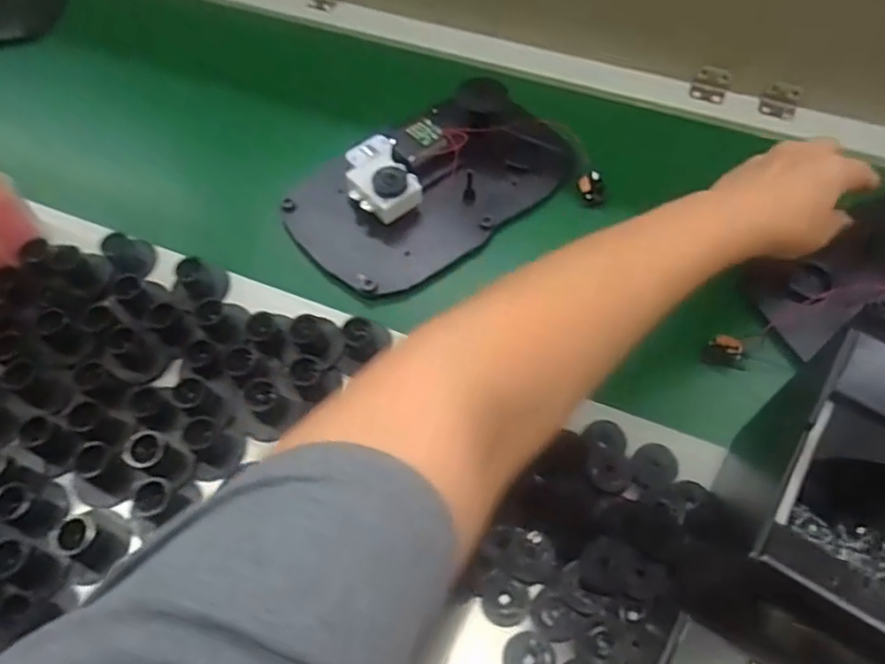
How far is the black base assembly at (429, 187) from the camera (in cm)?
50.4
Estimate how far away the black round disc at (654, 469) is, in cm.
38.1
